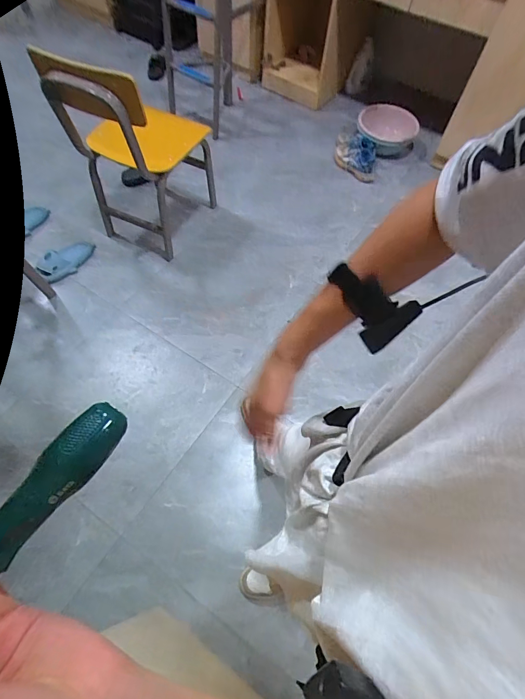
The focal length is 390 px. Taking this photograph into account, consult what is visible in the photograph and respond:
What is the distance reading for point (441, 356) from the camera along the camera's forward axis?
0.258 meters

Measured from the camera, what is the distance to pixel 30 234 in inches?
68.53

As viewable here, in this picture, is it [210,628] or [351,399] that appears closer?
[210,628]

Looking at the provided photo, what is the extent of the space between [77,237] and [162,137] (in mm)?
687

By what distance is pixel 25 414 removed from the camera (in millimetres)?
1306

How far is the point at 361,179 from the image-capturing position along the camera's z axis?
194.4 centimetres

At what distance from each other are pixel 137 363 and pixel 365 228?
1.137m

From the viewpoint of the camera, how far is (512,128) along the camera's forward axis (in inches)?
10.36

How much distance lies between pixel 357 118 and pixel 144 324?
5.174 feet

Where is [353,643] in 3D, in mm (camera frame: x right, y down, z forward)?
(57, 185, 245)

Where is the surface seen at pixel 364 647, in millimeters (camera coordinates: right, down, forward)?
(62, 182, 236)

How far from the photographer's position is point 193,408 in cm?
135.6

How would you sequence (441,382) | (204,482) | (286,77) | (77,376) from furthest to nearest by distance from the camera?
(286,77) → (77,376) → (204,482) → (441,382)

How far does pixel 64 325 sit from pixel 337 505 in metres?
1.461

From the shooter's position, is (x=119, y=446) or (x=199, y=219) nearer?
(x=119, y=446)

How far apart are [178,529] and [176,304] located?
826mm

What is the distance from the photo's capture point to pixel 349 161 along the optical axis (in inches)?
76.36

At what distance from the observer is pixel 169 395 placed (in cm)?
136.4

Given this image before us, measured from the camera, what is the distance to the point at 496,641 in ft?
0.542

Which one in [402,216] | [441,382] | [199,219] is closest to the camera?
[441,382]

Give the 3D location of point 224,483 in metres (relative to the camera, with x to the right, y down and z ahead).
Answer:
(-0.121, 0.433, 1.251)

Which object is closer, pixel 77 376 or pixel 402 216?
pixel 402 216

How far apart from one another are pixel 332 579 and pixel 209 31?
2504 millimetres
